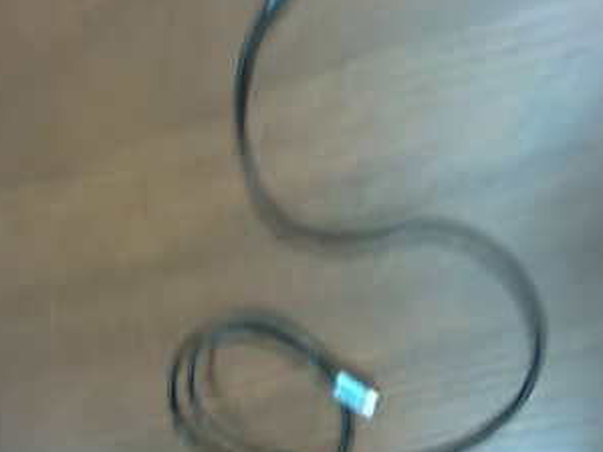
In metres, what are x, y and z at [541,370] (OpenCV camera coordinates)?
(0.133, 0.080, 0.352)

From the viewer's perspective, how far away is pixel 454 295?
0.366 meters

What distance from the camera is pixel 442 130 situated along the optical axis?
0.352 m

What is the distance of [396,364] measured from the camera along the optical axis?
1.280ft

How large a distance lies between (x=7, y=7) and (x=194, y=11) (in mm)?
155

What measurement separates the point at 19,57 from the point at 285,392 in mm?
297

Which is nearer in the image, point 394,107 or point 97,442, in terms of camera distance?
point 394,107

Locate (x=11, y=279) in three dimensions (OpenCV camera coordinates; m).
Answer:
(-0.226, 0.042, 0.521)

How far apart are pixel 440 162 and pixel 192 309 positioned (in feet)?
0.652

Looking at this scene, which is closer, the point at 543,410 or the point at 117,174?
the point at 543,410

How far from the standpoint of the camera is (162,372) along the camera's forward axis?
472 mm

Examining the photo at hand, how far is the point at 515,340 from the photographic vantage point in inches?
13.98

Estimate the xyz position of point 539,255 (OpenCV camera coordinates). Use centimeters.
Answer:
(12.6, 1.6, 34.1)

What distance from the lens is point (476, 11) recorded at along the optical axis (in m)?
0.333

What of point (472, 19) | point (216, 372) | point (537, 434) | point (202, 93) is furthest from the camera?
point (216, 372)

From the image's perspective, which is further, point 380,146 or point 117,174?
point 117,174

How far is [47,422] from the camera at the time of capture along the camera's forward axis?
1.764ft

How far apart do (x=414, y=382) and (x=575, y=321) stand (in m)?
0.101

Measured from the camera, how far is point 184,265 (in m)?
0.445

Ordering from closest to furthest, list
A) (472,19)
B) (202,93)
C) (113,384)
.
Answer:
1. (472,19)
2. (202,93)
3. (113,384)

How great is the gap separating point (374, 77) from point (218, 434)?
0.878 feet

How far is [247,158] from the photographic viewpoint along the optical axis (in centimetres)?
40.8

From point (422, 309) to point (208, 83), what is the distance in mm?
189
